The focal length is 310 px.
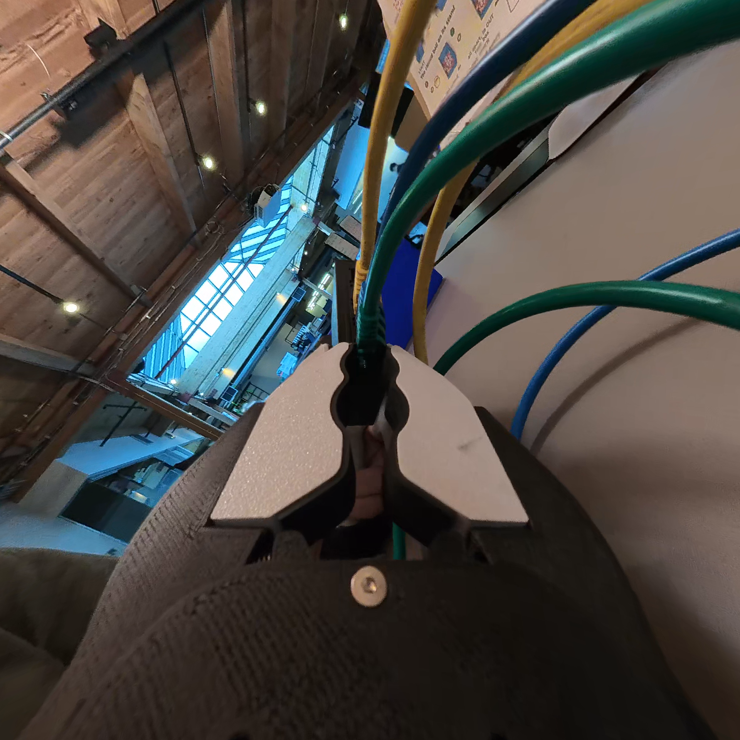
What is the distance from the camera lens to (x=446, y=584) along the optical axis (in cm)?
5.0

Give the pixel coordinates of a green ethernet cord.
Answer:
(480, 132)

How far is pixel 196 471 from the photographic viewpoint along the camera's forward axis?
0.073 m

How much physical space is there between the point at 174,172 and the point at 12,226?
1598 millimetres

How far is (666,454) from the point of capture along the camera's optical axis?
108 mm

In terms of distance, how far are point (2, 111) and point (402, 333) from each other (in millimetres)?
3577

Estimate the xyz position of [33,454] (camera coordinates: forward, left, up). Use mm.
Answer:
(4106, 4452, -1114)

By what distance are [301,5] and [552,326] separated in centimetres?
646.3

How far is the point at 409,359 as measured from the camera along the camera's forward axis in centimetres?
11.7

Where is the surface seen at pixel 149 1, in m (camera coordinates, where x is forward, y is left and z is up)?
(2.608, 1.854, 3.097)

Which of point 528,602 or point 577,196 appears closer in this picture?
point 528,602

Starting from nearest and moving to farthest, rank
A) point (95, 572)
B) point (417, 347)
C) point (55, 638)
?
point (417, 347) → point (55, 638) → point (95, 572)

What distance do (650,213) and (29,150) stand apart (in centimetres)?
401.0

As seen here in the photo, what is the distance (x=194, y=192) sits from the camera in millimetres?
4656

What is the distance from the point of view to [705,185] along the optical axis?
0.159 meters

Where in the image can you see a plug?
[361,272]

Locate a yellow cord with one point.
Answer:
[380, 140]

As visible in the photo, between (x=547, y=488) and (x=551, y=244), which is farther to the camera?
(x=551, y=244)

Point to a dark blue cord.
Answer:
[460, 108]

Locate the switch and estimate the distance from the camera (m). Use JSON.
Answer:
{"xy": [343, 304], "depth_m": 0.170}

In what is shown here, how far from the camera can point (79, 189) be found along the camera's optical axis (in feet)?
9.975

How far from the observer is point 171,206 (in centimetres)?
434.3
